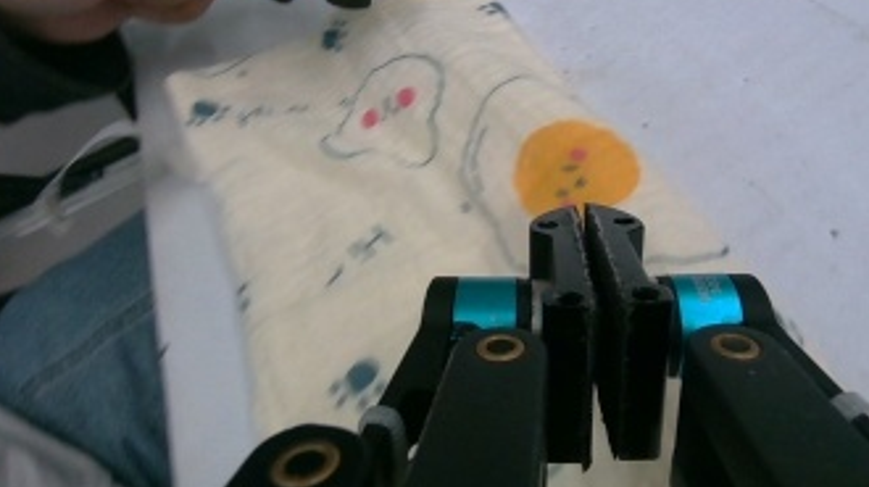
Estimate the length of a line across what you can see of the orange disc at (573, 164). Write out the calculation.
Actual span ≈ 4.0 cm
Edge pixels: (515, 172), (635, 156)
Apparent span = sqrt((635 - 515)^2 + (172 - 156)^2) = 121 px
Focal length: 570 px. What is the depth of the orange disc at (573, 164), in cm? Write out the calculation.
Depth = focal length * actual span / apparent span = 570 * 4.0 / 121 = 18.8 cm
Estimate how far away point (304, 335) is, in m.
0.18
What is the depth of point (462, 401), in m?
0.06
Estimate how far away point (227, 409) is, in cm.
17.5
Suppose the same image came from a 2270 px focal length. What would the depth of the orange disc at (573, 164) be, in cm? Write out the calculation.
Depth = focal length * actual span / apparent span = 2270 * 4.0 / 121 = 75.0 cm
